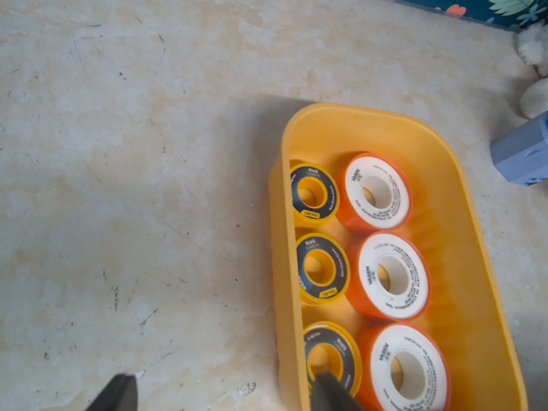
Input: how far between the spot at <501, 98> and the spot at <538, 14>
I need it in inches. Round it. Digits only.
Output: 8
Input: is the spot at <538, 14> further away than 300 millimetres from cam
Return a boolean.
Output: True
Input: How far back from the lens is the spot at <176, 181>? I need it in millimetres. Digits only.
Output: 262
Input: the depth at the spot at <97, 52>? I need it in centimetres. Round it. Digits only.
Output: 28
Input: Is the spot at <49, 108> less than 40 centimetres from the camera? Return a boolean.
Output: True
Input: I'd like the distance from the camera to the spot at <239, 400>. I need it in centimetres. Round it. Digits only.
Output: 22
